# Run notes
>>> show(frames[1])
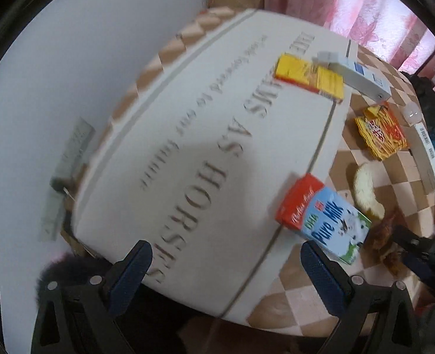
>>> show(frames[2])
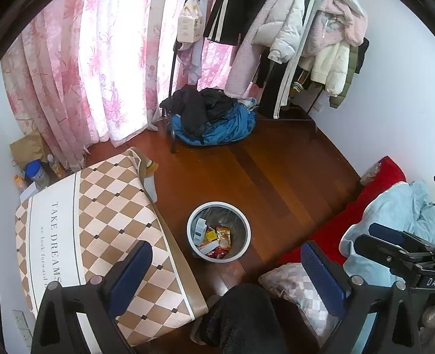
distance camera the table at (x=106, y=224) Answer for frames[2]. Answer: about 0.428 m
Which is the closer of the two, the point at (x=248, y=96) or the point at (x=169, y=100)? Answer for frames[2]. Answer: the point at (x=169, y=100)
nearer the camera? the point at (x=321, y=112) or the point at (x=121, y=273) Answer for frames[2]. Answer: the point at (x=121, y=273)
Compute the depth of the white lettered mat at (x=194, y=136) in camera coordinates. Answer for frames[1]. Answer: about 0.172 m
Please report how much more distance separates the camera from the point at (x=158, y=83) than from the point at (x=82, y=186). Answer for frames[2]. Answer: about 0.503 m
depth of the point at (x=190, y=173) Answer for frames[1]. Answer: about 0.162 m
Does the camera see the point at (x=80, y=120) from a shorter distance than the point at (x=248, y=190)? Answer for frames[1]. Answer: no
